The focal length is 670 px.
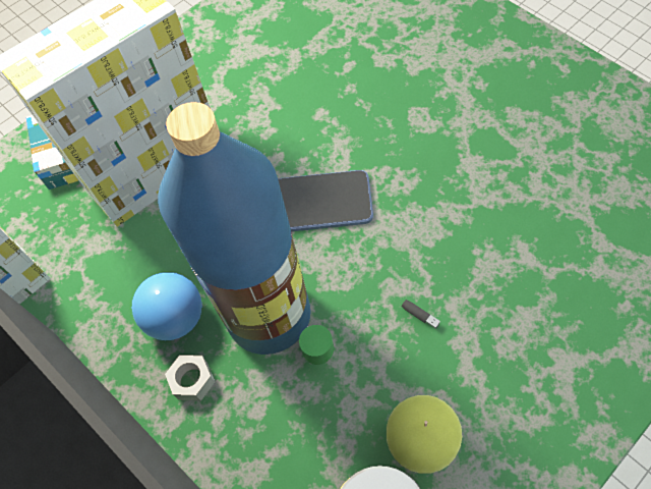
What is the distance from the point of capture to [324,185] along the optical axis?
75.4 cm

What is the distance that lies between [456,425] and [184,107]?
34.8cm

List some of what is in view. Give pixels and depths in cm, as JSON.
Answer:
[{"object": "ball", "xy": [167, 306], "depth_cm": 63.8}, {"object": "nut", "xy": [181, 370], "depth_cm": 66.1}, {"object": "box", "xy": [109, 95], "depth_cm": 62.8}, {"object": "phone", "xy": [327, 200], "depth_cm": 74.5}]

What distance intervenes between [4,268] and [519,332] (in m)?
0.515

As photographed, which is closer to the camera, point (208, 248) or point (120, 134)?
point (208, 248)

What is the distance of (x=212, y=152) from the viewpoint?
432 mm

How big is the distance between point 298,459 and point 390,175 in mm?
328

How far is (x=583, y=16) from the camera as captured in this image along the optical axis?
1820 millimetres

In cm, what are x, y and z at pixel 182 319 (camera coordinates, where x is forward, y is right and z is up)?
(64.6, -13.7, -7.2)

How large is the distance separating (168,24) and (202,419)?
370 mm

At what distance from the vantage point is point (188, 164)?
438 millimetres

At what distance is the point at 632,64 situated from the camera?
5.660 feet

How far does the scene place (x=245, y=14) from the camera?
2.976 feet

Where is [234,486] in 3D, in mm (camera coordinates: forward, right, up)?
(615, -83, -221)

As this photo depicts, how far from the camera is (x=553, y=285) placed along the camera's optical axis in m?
0.682

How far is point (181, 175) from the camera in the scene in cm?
44.6

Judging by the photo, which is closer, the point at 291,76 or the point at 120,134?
the point at 120,134
